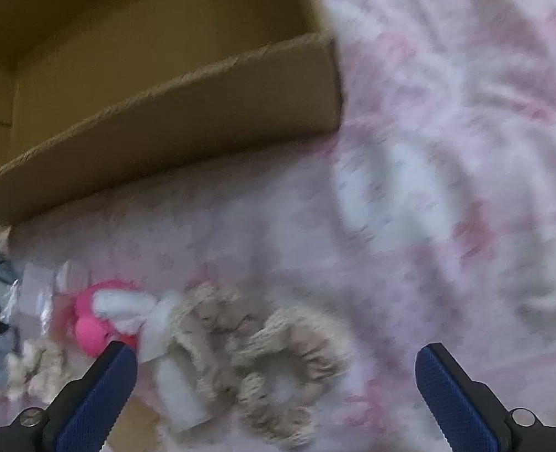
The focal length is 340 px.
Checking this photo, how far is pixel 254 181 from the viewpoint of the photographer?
162 millimetres

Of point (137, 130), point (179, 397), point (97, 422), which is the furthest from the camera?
point (179, 397)

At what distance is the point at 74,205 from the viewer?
19.8cm

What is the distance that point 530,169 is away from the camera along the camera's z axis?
0.12 m

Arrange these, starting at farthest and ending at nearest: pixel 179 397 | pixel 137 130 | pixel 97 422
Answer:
pixel 179 397 > pixel 137 130 > pixel 97 422

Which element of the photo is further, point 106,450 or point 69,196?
point 69,196

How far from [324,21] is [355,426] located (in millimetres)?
151

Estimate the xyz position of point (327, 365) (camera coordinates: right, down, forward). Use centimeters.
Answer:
(1.9, 5.4, 12.3)

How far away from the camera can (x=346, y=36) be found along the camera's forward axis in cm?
17.5

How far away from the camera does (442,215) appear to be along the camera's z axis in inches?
5.07

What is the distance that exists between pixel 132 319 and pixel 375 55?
0.19m

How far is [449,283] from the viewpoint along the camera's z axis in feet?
0.41

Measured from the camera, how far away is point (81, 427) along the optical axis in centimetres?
6.4

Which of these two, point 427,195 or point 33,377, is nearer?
point 427,195

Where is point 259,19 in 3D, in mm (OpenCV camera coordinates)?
(-11, -131, 186)

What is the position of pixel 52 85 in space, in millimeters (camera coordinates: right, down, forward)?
(-191, -124, 226)

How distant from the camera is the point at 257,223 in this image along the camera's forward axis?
15.5 cm

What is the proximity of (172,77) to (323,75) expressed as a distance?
5.23 inches

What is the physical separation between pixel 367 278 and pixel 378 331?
23mm

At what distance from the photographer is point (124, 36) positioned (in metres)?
0.21

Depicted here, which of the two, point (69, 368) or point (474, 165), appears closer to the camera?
point (474, 165)

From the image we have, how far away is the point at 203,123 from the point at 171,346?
3.83 inches

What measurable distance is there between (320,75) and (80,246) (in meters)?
0.17
